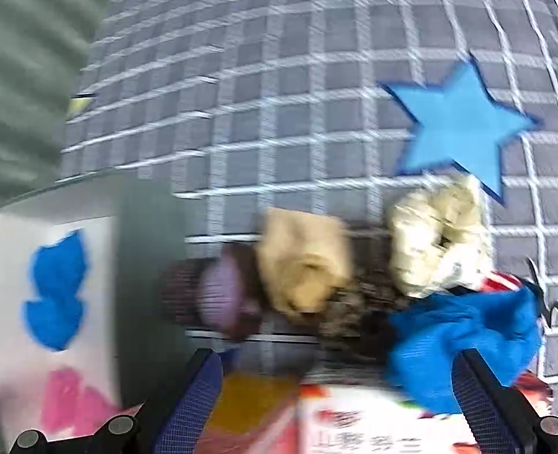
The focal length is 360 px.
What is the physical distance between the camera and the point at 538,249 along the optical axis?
0.22 m

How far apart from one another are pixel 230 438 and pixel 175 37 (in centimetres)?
39.3

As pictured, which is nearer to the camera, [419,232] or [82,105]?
[419,232]

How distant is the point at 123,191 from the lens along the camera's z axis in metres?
0.22

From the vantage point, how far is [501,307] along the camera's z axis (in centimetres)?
17.2

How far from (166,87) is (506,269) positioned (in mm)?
364

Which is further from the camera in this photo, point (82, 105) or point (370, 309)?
point (82, 105)

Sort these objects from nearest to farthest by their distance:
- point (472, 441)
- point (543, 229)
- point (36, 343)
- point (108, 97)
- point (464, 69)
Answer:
point (472, 441), point (543, 229), point (464, 69), point (36, 343), point (108, 97)

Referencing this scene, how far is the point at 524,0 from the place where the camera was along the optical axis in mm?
245

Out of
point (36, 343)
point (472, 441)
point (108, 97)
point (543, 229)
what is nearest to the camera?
point (472, 441)

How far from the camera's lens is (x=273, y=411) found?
0.18 m

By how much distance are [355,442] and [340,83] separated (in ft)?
0.91

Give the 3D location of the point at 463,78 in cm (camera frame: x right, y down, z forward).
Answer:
(15.2, -13.2, 25.6)

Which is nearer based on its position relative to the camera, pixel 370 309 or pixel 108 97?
pixel 370 309

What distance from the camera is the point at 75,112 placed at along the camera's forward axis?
1.295 ft

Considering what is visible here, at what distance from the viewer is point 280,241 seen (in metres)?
0.25

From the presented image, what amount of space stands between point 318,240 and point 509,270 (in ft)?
0.48

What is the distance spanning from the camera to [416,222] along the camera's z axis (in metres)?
0.20

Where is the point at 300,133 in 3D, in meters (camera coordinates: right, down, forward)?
(0.017, -0.079, 0.292)

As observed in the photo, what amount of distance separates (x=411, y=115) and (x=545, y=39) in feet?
0.57

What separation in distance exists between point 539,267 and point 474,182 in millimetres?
91

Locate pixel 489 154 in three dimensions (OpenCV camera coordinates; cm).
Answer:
(16.4, -6.1, 24.2)

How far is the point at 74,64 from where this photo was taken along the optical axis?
16.11 inches
